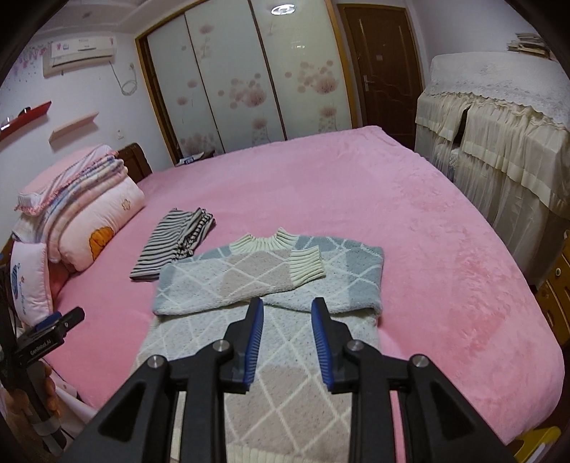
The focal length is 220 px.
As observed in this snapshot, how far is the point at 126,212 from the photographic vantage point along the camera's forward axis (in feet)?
3.205

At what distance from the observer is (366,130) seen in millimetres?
1325

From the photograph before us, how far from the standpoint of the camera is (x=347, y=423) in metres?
0.189

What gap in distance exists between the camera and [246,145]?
225.9cm

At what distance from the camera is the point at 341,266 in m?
0.409

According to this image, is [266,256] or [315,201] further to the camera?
[315,201]

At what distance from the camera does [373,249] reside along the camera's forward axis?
415 millimetres

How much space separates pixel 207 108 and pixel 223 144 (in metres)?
0.470

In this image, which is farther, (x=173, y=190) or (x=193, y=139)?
(x=193, y=139)

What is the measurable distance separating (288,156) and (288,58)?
4.460ft

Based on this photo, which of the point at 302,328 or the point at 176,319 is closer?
the point at 302,328

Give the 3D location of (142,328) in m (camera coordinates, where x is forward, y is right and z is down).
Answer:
(0.394, -0.332, 0.218)

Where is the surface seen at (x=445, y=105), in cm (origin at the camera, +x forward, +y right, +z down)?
(101.6, 108.6, -89.4)

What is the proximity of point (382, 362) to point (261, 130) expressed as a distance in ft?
7.797

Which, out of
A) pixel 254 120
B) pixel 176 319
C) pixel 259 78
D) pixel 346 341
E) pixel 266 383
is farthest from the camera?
pixel 254 120

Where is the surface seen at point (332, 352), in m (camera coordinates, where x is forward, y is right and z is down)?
(0.074, 0.018, 0.046)

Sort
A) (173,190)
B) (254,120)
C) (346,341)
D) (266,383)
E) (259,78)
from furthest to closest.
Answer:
(254,120) → (259,78) → (173,190) → (266,383) → (346,341)

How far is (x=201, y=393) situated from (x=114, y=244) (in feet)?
3.627

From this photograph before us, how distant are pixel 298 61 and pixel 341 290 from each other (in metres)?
2.172

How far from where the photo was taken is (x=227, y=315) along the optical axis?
1.246 feet

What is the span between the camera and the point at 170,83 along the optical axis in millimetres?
1851

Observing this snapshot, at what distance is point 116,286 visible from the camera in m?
0.552

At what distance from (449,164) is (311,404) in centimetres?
152.0
